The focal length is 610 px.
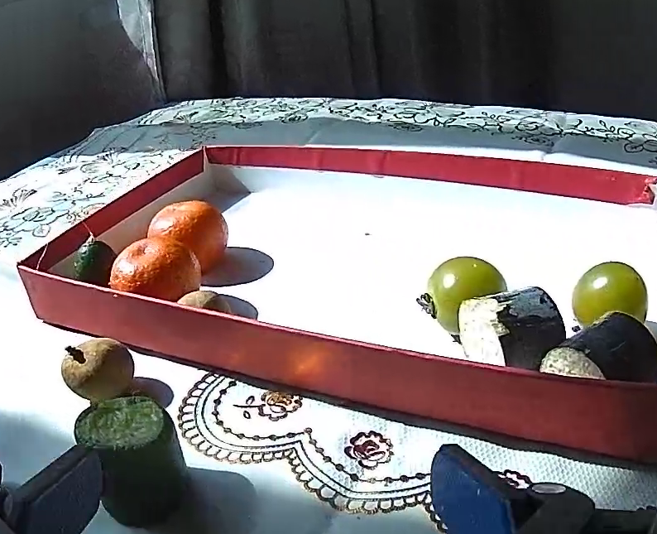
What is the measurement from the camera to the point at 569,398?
190 millimetres

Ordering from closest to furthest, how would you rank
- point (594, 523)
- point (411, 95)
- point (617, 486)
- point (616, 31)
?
point (594, 523) → point (617, 486) → point (411, 95) → point (616, 31)

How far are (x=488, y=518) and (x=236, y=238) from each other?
29.6cm

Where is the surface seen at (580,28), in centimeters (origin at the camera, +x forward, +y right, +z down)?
(116.0, 53.4, -50.0)

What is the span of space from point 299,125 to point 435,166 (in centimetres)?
23.8

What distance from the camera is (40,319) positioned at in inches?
12.38

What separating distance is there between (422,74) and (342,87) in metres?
0.16

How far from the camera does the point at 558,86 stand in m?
1.25

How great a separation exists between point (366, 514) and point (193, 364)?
0.373 ft

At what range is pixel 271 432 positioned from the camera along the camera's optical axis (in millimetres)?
228

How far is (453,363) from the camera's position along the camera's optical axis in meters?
0.20

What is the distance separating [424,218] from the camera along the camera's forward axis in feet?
1.21

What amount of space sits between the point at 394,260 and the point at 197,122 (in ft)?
1.25

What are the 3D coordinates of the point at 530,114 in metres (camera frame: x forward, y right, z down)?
(0.579, 0.201, -0.151)

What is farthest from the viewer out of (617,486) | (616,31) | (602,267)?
(616,31)

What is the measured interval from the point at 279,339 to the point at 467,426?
0.256 ft

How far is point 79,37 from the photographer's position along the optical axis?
0.84 meters

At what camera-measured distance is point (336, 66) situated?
918mm

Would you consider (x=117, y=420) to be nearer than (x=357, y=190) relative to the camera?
Yes

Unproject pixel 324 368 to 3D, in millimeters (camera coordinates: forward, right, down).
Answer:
(232, -1, 38)

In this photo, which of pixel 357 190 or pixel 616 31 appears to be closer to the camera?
pixel 357 190

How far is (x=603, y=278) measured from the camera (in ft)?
0.79

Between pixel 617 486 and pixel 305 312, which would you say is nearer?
pixel 617 486
